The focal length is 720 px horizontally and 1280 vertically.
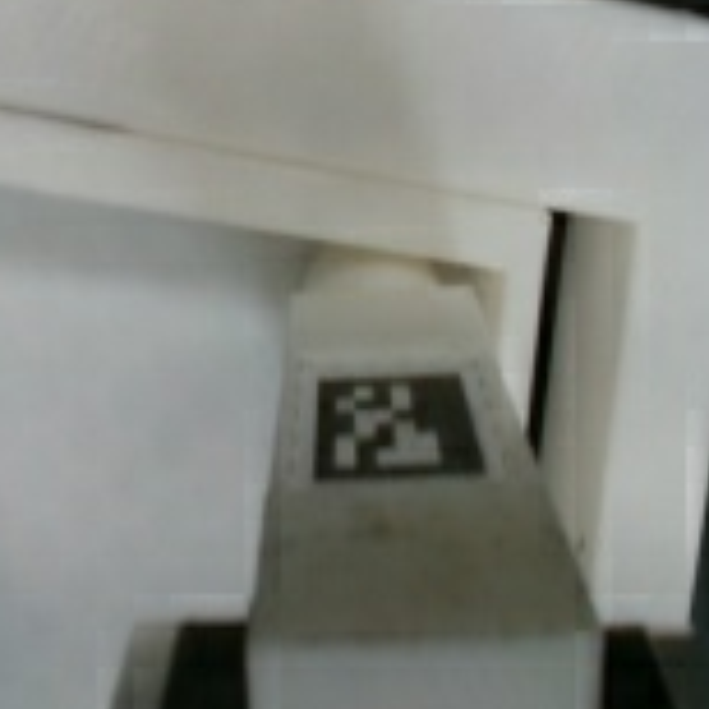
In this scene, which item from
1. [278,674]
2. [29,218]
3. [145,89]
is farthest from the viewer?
[29,218]

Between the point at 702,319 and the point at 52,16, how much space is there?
4.48 inches

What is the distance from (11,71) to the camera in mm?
113

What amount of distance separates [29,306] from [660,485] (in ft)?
0.410

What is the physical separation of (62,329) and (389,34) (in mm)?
78

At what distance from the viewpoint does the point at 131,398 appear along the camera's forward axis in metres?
0.154

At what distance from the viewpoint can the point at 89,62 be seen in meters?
0.114

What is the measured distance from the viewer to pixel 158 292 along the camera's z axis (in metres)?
0.150

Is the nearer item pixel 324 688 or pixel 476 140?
pixel 324 688

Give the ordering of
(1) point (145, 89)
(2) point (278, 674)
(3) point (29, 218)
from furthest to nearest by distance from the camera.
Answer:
(3) point (29, 218) → (1) point (145, 89) → (2) point (278, 674)

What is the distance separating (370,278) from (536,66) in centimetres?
3.4

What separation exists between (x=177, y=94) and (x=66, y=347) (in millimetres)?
52

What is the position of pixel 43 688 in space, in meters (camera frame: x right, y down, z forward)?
(-0.069, 0.042, 0.165)

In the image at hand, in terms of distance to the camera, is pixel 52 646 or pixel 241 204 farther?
pixel 52 646

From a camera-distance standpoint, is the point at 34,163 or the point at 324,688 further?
the point at 34,163

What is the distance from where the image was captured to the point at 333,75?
117 millimetres

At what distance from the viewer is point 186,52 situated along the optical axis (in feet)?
0.376

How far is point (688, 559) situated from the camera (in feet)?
0.458

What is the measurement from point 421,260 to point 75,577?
0.090 metres

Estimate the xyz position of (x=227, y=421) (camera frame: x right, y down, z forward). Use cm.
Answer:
(-2.7, 0.8, 15.7)

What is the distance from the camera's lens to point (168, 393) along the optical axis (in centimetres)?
15.5

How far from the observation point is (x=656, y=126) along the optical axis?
12.4cm

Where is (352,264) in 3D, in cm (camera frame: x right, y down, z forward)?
(0.0, -0.8, 11.7)
